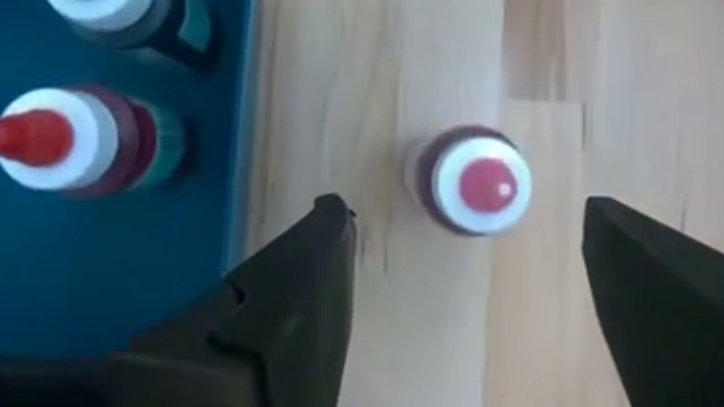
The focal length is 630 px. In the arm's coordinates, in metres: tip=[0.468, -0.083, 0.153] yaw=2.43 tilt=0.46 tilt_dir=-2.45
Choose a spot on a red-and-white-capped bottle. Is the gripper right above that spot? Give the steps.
Red-and-white-capped bottle: at (471, 181)
Where the gripper would land: (426, 199)
Offset right in the picture ≈ 0.011 m
Offset up in the picture ≈ 0.006 m
Picture right, in the arm's axes = (cos(yaw), sin(yaw)) = (cos(2.43), sin(2.43)) = (-0.757, 0.653)
Picture up, in the arm's axes = (-sin(yaw), cos(yaw)) = (-0.653, -0.757)
Move = offset right × picture right + offset up × picture up = 0.011 × (-0.757, 0.653) + 0.006 × (-0.653, -0.757) = (-0.012, 0.003) m
New position = tip + move = (0.468, -0.083) + (-0.012, 0.003) = (0.456, -0.080) m
Distance to move = √((-0.012)² + 0.003²) = 0.012 m
Lined up (within 0.02 m)? 0.012 < 0.02, so yes
